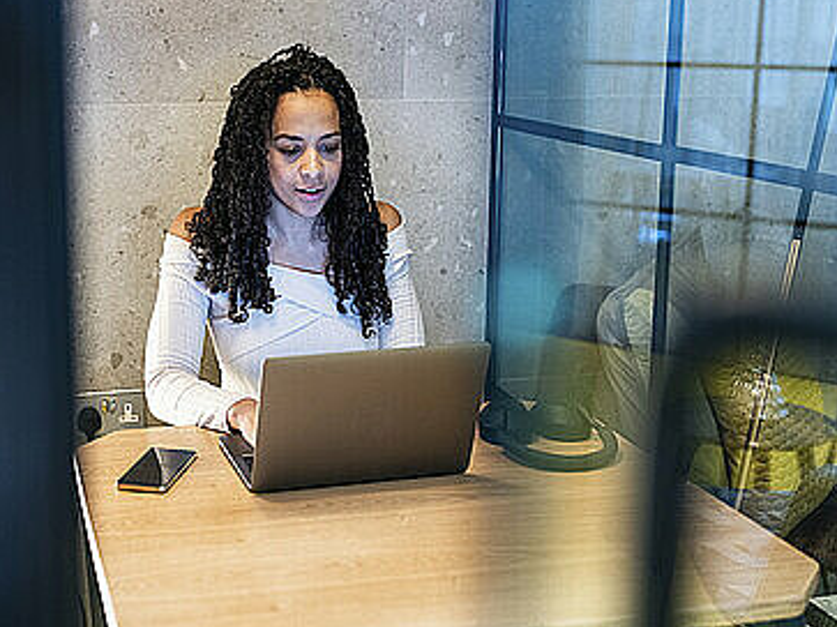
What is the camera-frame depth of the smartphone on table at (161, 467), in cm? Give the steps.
Edges: (117, 488), (196, 454)
Physical size parallel to the image plane ≈ 12.7 cm
Size in the image = √((196 − 117)² + (488 − 454)²) = 86 px
Focal length ≈ 1250 px
Depth = focal length × physical size ÷ size in the image = 1250 × 12.7 ÷ 86 = 184.6 cm
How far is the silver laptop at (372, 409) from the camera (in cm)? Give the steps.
Edges: (222, 437), (480, 412)
Physical size parallel to the image plane ≈ 35.6 cm
Size in the image = √((480 − 222)² + (437 − 412)²) = 259 px
Depth = focal length × physical size ÷ size in the image = 1250 × 35.6 ÷ 259 = 171.8 cm
